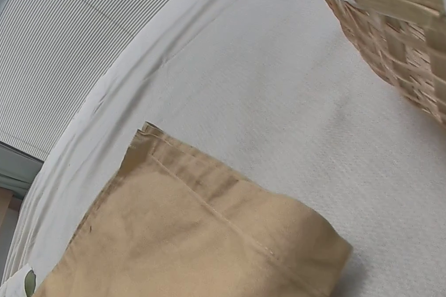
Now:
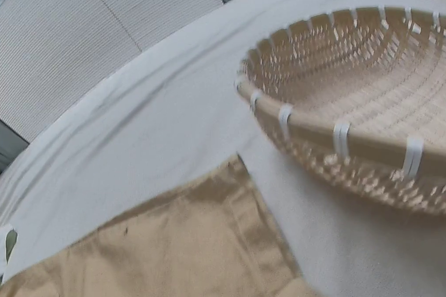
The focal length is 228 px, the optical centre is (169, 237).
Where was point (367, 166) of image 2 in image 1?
moved
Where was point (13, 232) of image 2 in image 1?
[32, 274]
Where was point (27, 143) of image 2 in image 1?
[42, 163]
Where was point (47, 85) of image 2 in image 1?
[46, 98]
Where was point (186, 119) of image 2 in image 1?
[205, 93]
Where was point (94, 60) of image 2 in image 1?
[87, 59]
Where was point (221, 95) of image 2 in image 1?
[251, 43]
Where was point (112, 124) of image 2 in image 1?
[110, 125]
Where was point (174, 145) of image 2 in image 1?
[196, 138]
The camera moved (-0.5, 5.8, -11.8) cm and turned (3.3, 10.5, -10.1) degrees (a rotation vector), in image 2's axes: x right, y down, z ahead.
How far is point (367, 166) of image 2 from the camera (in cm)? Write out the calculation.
Match in image 1: it moved, so can't triangulate
Depth by eye ≈ 8.6 cm
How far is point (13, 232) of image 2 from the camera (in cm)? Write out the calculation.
Match in image 1: (32, 274)
Lens distortion: too large to triangulate
Depth by eye ≈ 51.7 cm
